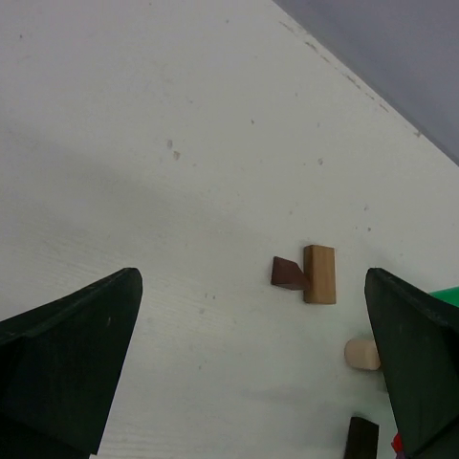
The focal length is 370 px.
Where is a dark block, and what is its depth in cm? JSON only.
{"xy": [361, 439], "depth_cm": 38.6}
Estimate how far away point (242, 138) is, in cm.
37.2
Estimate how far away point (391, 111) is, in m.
0.552
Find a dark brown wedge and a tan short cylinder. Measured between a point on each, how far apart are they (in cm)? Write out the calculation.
Dark brown wedge: pixel (288, 273), depth ~ 36.0 cm
Tan short cylinder: pixel (361, 353), depth ~ 39.6 cm
Gap in the image plane ~ 12.0 cm
Depth gap = 39.6 - 36.0 = 3.6 cm
Straight-line distance = sqrt(gap in the image plane**2 + depth gap**2) = sqrt(12.0**2 + 3.6**2) = 12.5 cm
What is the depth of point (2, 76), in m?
0.255
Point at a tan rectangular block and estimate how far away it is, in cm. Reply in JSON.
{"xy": [320, 273], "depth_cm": 38.3}
